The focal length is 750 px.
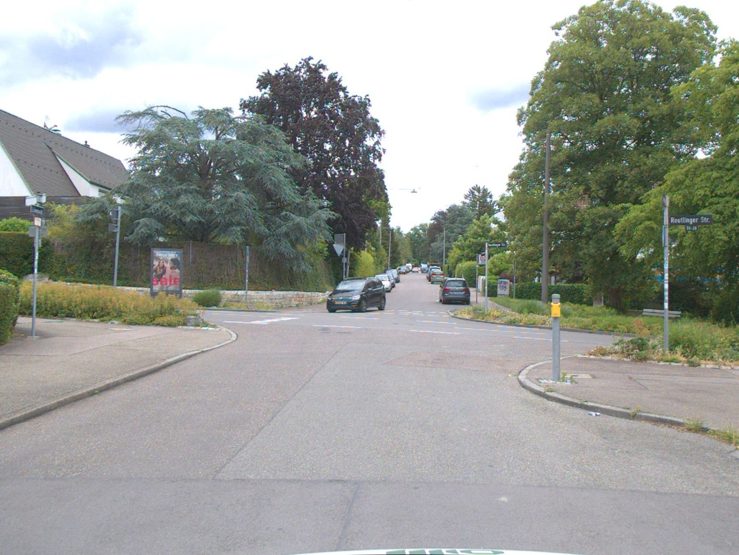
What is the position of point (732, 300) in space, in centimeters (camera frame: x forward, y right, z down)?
(3188, 1586, 95)

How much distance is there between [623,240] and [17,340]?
2888 centimetres

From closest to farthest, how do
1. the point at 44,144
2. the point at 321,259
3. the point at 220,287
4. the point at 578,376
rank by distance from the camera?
1. the point at 578,376
2. the point at 220,287
3. the point at 321,259
4. the point at 44,144

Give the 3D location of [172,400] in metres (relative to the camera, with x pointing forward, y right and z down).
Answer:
(9.19, -2.38, 1.42)

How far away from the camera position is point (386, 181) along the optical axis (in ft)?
199

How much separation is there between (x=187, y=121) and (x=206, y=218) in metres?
6.19

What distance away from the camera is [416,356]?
13.8 meters

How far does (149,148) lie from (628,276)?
996 inches

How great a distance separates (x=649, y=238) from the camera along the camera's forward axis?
29345 millimetres

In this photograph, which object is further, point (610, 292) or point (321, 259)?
point (321, 259)

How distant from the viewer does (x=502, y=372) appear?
12.0 metres

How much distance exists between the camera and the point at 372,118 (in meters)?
57.7

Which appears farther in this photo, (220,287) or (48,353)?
(220,287)

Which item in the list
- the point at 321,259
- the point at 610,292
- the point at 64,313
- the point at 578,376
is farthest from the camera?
the point at 321,259

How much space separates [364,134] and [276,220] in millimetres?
18064

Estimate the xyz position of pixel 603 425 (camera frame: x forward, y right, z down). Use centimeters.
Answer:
(774, 246, 148)

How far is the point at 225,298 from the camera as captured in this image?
126 ft

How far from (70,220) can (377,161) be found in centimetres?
2510

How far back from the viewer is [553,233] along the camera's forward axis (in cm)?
4117

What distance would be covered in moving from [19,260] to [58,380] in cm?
2936

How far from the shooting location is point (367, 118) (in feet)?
193

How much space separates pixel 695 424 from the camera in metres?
7.62

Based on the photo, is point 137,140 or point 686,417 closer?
point 686,417
